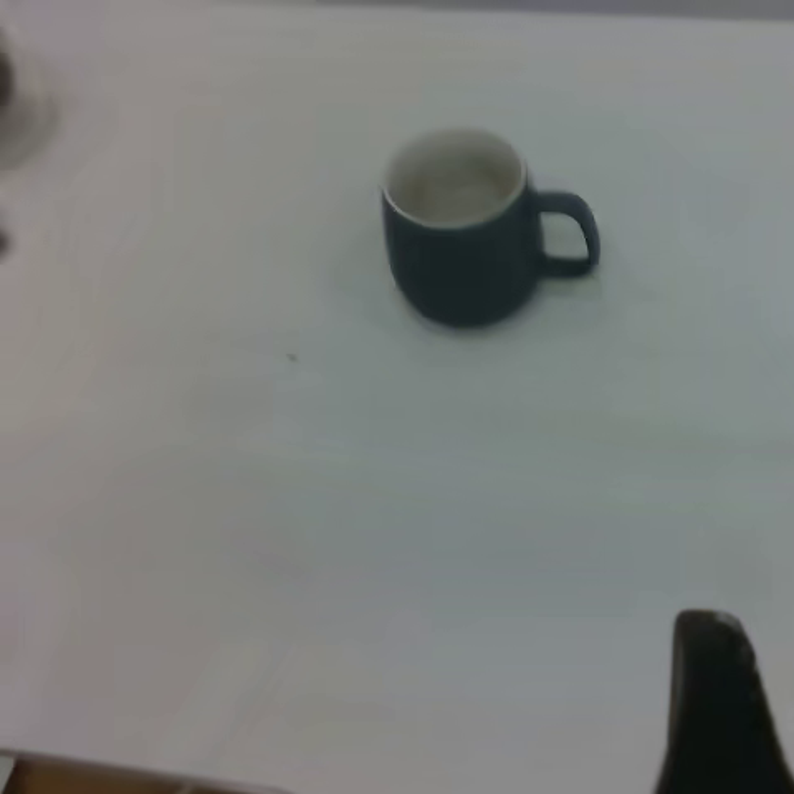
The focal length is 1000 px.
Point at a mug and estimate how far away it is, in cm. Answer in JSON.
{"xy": [463, 205], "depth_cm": 57.9}
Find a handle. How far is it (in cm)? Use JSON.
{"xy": [569, 205], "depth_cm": 55.5}
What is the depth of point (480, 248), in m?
0.530
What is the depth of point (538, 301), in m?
0.598
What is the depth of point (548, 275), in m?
0.601
